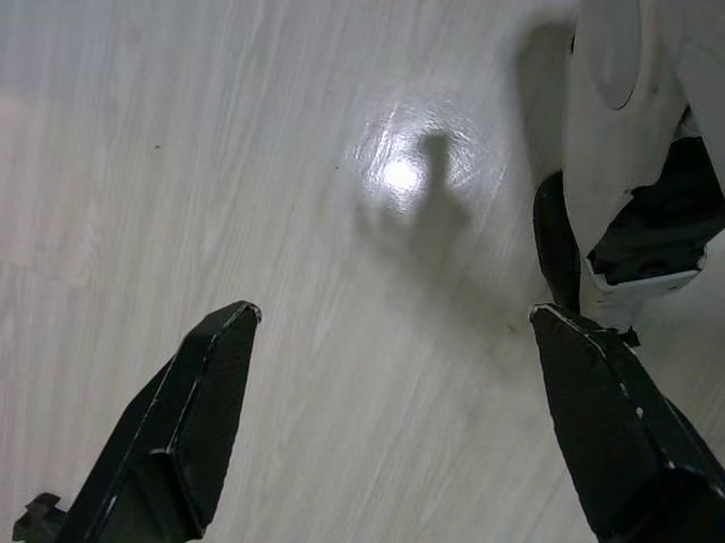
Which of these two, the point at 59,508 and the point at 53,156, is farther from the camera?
the point at 59,508

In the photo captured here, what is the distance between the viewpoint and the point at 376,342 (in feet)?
1.650

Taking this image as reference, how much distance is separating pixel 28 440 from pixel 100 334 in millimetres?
189

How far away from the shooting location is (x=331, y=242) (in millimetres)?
485

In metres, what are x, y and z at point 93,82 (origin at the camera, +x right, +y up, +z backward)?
(-0.282, 0.194, -0.477)

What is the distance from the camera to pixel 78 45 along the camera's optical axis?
18.57 inches

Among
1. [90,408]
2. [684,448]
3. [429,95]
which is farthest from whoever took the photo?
[90,408]

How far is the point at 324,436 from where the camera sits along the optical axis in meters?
0.531

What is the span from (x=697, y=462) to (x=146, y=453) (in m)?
0.077

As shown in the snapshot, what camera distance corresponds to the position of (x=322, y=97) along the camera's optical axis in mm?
452

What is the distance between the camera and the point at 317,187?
18.65 inches

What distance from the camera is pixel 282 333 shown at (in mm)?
511

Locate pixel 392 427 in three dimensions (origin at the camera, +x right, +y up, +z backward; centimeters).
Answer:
(3.0, -17.7, -52.0)

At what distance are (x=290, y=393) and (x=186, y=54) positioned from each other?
1.219 ft

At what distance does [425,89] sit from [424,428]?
0.358 meters

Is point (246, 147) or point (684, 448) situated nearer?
point (684, 448)

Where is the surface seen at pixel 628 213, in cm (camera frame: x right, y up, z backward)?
(14.2, 3.0, -25.0)

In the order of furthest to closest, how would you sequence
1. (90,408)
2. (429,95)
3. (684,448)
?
(90,408), (429,95), (684,448)

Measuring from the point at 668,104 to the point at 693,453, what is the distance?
0.174 m

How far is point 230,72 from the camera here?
455mm

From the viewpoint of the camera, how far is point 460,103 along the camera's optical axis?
443 mm

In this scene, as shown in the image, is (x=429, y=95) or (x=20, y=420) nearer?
(x=429, y=95)

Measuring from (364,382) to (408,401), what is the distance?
0.053 m
